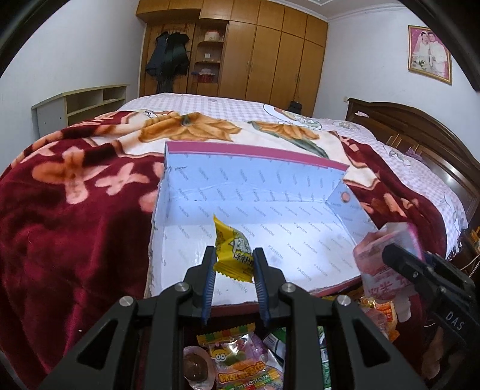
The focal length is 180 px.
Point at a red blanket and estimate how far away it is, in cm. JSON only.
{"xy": [77, 199], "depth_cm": 20.9}
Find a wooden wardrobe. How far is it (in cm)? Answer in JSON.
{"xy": [265, 61], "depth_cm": 209.0}
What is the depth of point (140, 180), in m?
0.262
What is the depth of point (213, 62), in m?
2.295
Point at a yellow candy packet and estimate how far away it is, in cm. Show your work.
Pixel: (234, 252)
Opposite edges: (216, 248), (250, 248)
Apparent size = 250 − 216 = 34 px
Physical size ≈ 2.2 cm
Depth = focal length × physical size ÷ apparent size = 180 × 2.2 ÷ 34 = 11.6 cm
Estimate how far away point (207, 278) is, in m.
0.088
